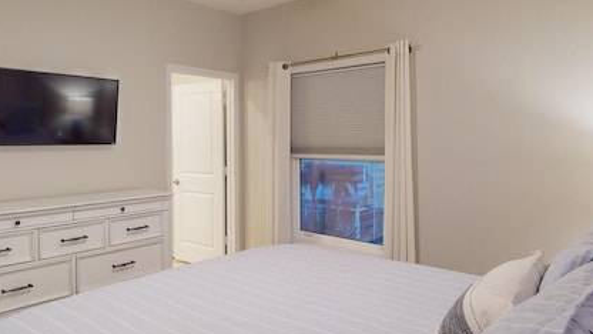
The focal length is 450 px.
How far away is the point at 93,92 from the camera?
322cm

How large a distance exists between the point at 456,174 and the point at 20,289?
2.95 metres

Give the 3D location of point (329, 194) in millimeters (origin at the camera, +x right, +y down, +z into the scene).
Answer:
(296, 256, 4193)

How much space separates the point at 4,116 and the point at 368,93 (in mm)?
2687

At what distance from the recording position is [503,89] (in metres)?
3.08

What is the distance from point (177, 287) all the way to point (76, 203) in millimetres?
1343

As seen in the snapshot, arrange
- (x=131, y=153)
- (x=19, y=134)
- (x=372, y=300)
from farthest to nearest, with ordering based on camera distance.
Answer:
(x=131, y=153) > (x=19, y=134) > (x=372, y=300)

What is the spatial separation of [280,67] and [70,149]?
1.97 metres

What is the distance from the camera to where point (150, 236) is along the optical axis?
3.24 m

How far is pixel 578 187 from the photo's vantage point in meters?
2.85

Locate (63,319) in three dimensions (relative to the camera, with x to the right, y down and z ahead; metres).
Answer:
(-0.81, 0.53, 1.47)

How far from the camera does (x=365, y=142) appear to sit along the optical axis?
3748 mm

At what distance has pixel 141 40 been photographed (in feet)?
11.8

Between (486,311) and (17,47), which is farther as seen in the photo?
(17,47)

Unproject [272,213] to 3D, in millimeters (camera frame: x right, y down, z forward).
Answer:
(-234, 436, 4210)

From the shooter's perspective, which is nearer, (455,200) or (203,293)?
(203,293)

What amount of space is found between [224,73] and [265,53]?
448 millimetres

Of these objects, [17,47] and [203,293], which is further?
[17,47]

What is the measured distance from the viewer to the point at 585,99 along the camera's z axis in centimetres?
281

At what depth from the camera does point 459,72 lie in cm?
324

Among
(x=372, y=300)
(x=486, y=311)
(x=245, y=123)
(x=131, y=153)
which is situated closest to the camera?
(x=486, y=311)

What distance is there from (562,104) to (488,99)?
419mm

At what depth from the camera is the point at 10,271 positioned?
2456 mm
